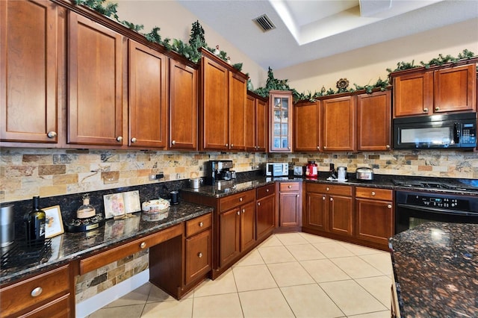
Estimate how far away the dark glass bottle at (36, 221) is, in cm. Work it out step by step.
Opposite edges: (35, 196), (35, 246)
Actual span ≈ 30.5 cm
Span in the image = 246 - 196 = 50 px
Focal length ≈ 200 px
Depth = focal length * actual span / span in the image = 200 * 30.5 / 50 = 122.0 cm
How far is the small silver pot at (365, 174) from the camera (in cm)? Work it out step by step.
Opposite edges: (355, 173), (373, 173)
Actual span ≈ 29.2 cm
Span in the image = 373 - 355 = 18 px
Depth = focal length * actual span / span in the image = 200 * 29.2 / 18 = 324.4 cm
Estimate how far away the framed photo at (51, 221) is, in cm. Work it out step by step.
Opposite edges: (50, 206), (55, 237)
Actual span ≈ 22.0 cm
Span in the image = sqrt((55 - 50)^2 + (237 - 206)^2) = 31 px
Depth = focal length * actual span / span in the image = 200 * 22.0 / 31 = 141.9 cm
